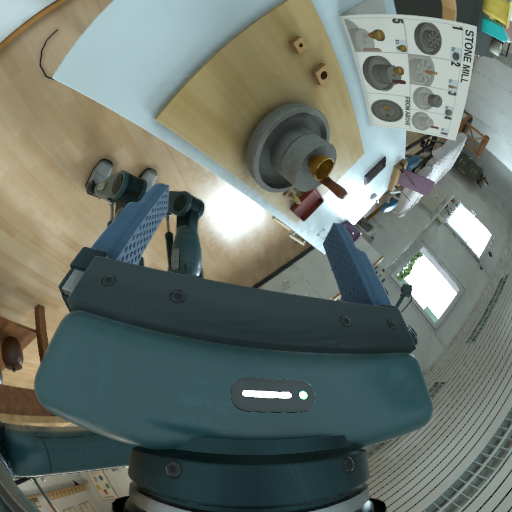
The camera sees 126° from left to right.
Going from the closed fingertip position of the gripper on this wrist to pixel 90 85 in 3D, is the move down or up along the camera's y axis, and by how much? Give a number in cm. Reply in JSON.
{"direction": "up", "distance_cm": 22.0}

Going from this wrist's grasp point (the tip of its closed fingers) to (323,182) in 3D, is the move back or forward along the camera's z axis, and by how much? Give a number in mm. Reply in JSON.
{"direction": "forward", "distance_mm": 336}

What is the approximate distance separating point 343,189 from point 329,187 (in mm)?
33

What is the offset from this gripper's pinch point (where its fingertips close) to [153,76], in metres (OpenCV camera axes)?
(-0.156, -0.251, 0.110)

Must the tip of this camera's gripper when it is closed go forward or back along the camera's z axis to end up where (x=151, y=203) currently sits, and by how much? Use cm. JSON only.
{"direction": "back", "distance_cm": 3.7}

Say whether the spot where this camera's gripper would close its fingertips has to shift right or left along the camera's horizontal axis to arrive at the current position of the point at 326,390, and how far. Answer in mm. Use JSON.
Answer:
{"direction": "right", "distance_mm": 20}

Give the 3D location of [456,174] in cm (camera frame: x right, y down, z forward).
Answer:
(486.0, -197.6, 391.2)

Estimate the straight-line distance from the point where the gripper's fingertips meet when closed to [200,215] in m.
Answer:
0.803

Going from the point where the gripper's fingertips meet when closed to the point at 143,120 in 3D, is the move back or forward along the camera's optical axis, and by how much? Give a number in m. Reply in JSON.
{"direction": "forward", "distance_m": 0.158}

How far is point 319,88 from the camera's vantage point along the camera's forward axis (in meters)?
0.427

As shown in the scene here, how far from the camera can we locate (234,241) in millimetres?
2079

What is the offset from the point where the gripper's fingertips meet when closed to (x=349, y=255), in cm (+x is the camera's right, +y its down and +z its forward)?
(5.6, 2.7, -2.4)

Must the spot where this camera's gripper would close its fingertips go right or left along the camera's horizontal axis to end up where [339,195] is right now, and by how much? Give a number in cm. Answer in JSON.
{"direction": "right", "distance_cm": 18.0}

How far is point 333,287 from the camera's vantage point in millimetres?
2786

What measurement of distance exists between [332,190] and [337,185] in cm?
1.6

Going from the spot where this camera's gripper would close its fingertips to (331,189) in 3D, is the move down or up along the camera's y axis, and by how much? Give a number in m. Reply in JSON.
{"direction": "up", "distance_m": 0.118}

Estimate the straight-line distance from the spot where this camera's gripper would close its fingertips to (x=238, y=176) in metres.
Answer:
0.399

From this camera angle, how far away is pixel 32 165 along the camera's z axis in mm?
660

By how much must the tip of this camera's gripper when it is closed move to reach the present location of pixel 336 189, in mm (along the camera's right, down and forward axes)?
(175, -115, 313)

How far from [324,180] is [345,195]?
6.0cm
